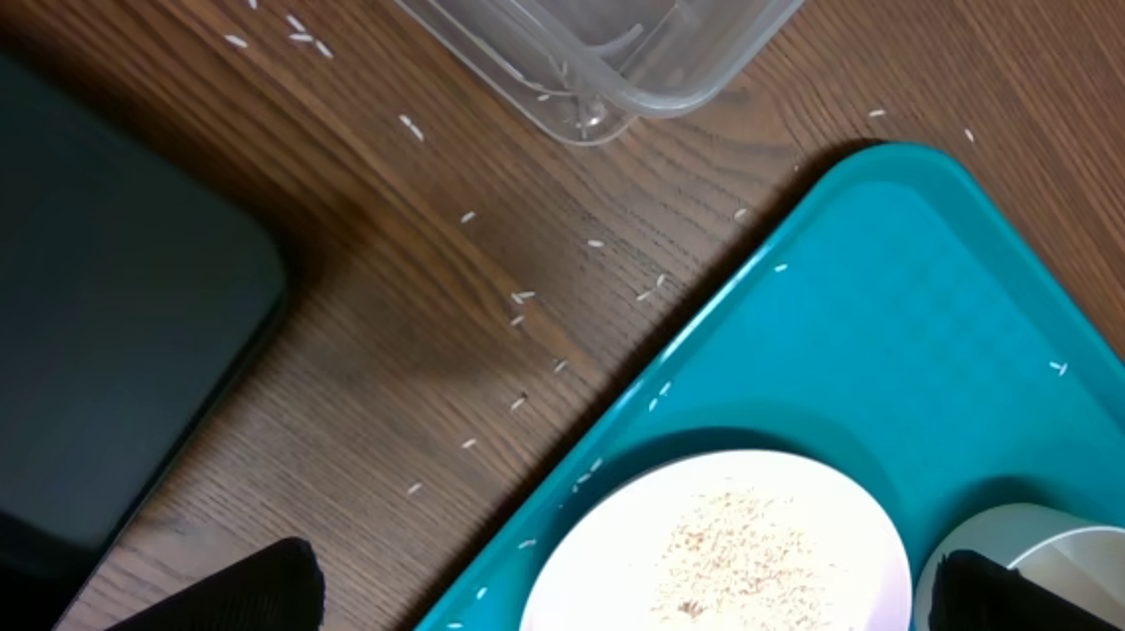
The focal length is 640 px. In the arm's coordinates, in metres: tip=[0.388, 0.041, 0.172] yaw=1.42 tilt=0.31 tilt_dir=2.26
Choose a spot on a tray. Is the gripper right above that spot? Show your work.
Tray: pixel (893, 353)
Spot straight below the gripper: (536, 336)
Gap right in the image ~ 0.164 m
Gap up in the image ~ -0.013 m
Image right, in the arm's axes = (cos(yaw), sin(yaw)) = (cos(1.42), sin(1.42)) = (0.150, 0.989)
Image up, in the arm's axes = (-sin(yaw), cos(yaw)) = (-0.989, 0.150)
Move = gap right * image right + gap up * image up = 0.164 * (0.150, 0.989) + (-0.013) * (-0.989, 0.150) = (0.037, 0.160) m
New position = tip + move = (0.388, 0.041) + (0.037, 0.160) = (0.425, 0.201) m
Length of the move = sqrt(0.037**2 + 0.160**2) = 0.164 m
Lined up (within 0.02 m)? 0.164 >= 0.02, so no
